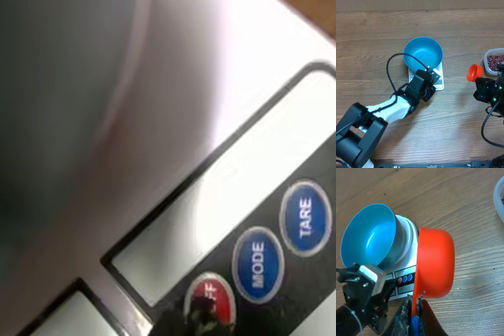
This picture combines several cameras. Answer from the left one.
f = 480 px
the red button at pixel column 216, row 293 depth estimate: 10 centimetres
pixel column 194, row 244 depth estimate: 11 centimetres
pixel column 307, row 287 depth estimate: 10 centimetres
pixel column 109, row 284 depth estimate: 11 centimetres
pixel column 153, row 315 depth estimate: 10 centimetres
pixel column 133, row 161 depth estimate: 11 centimetres
